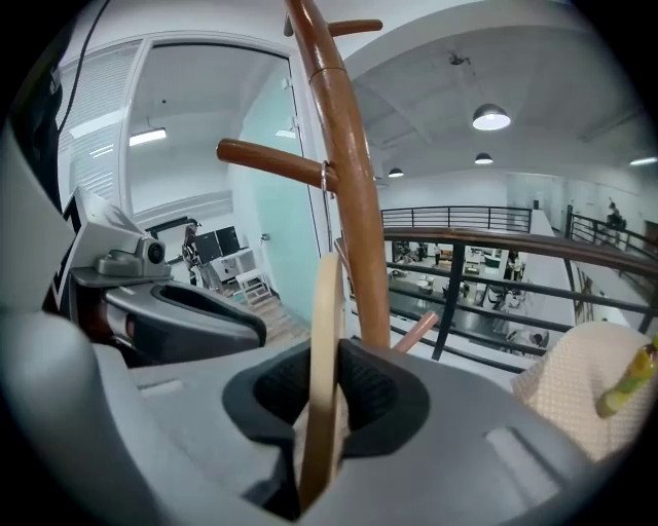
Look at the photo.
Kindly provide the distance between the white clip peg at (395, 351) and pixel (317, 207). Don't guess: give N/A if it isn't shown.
N/A
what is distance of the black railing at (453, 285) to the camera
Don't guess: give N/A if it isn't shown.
702 millimeters
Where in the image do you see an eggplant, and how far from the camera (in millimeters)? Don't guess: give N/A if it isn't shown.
N/A
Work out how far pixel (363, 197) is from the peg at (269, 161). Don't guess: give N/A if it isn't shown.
73 millimeters
